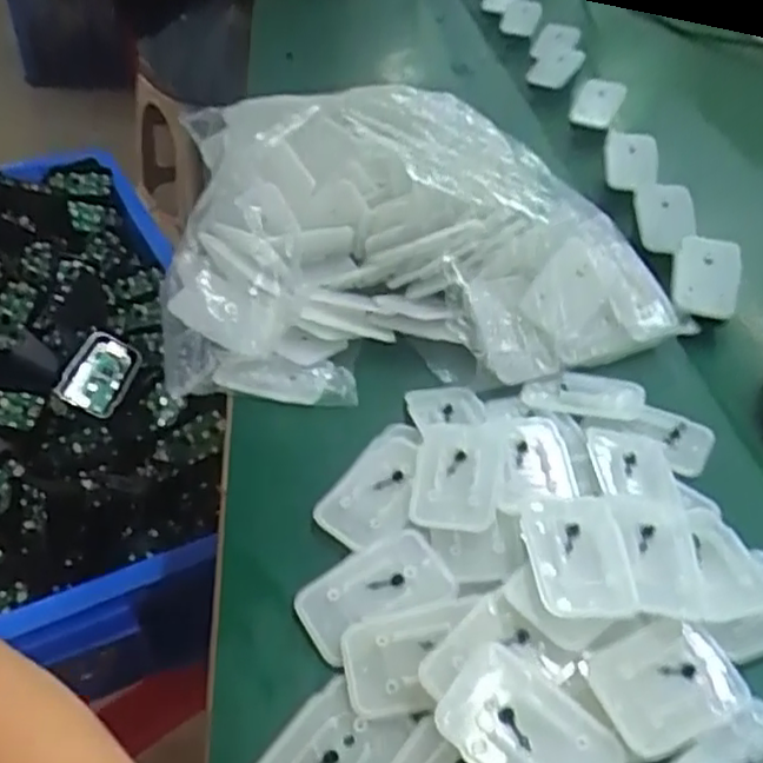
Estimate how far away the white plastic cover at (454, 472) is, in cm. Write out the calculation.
Edges: (454, 424), (455, 531)
True span ≈ 5.6 cm
Span in the image = √((455 − 454)² + (531 − 424)²) = 107 px
Focal length ≈ 780 px
Distance from the camera = focal length × true span ÷ span in the image = 780 × 5.6 ÷ 107 = 40.8 cm
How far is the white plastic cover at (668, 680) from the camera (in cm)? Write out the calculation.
Edges: (608, 716), (721, 649)
True span ≈ 5.4 cm
Span in the image = √((721 − 608)² + (716 − 649)²) = 131 px
Distance from the camera = focal length × true span ÷ span in the image = 780 × 5.4 ÷ 131 = 32.2 cm
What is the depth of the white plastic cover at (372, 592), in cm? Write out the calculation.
Edges: (308, 635), (439, 555)
True span ≈ 7.1 cm
Span in the image = √((439 − 308)² + (635 − 555)²) = 153 px
Distance from the camera = focal length × true span ÷ span in the image = 780 × 7.1 ÷ 153 = 36.2 cm
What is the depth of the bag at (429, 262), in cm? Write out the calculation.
Edges: (166, 379), (695, 325)
True span ≈ 36.3 cm
Span in the image = √((695 − 166)² + (379 − 325)²) = 532 px
Distance from the camera = focal length × true span ÷ span in the image = 780 × 36.3 ÷ 532 = 53.2 cm
